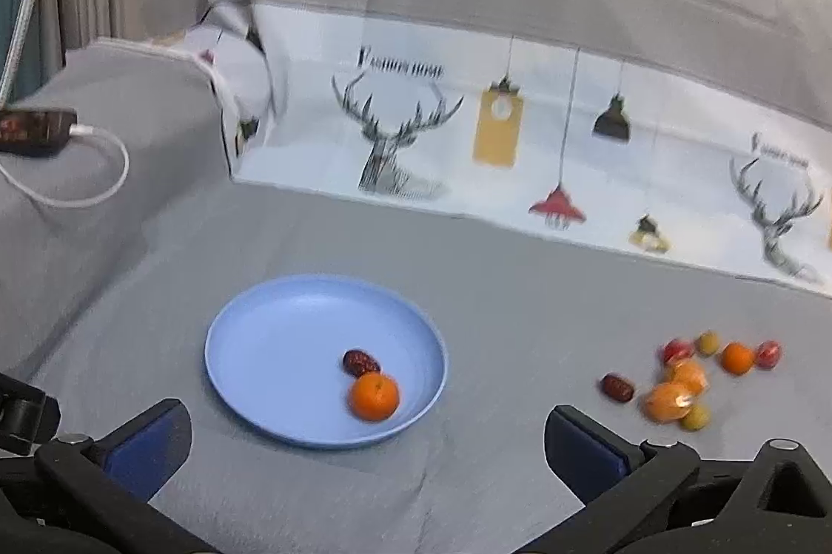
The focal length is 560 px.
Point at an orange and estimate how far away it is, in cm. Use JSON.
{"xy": [375, 393], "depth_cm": 41.4}
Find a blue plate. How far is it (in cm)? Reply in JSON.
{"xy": [277, 347], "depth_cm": 47.3}
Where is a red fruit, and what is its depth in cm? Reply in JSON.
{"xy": [770, 350], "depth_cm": 49.4}
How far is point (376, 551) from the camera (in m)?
0.33
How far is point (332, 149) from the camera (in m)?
0.79
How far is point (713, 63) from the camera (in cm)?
66.6
